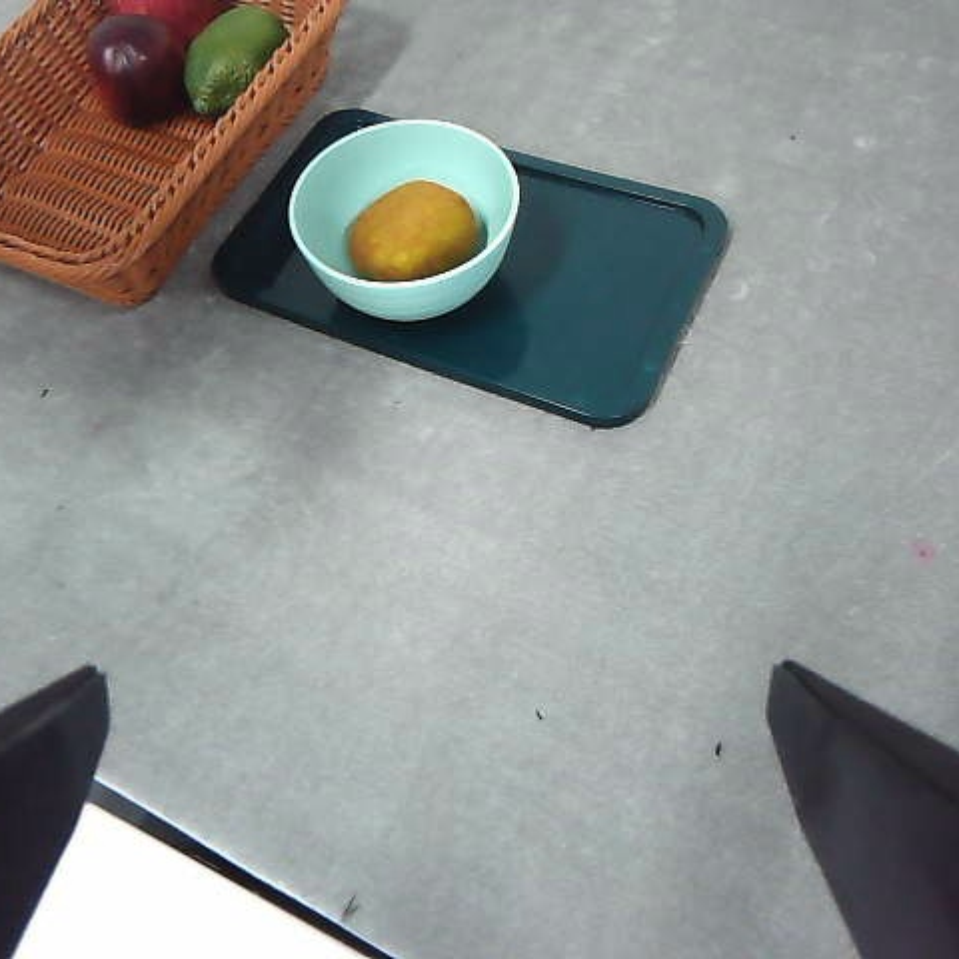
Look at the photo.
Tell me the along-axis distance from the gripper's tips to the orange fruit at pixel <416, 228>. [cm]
Still 38.3 cm.

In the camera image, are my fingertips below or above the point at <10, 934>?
The fingertips appear above the point at <10, 934> in the camera image.

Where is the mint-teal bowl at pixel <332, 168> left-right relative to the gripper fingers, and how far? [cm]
Probably 5.7 cm to the left.

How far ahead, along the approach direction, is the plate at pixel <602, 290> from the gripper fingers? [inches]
The plate at pixel <602, 290>: 15.6 in.

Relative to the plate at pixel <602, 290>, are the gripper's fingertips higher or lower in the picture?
The gripper's fingertips are lower in the picture.

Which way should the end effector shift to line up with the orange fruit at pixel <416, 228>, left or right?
Easy: left.

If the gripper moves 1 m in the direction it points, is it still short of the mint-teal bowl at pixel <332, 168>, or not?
nope

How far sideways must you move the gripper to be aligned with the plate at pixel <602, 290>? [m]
Around 0.091 m to the right.

